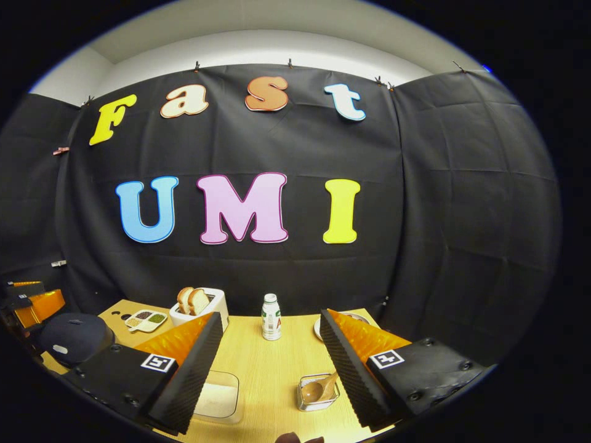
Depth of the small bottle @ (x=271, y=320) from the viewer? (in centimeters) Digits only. 52.3
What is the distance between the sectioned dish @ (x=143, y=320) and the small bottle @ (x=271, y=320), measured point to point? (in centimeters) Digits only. 52.2
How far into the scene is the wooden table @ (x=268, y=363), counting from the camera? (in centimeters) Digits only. 42.4
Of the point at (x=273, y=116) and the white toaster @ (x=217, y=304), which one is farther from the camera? point at (x=273, y=116)
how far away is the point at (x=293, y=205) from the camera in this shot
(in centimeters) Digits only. 80.1
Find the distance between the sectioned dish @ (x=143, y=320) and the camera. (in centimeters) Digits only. 50.0
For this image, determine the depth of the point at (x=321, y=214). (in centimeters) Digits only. 82.6
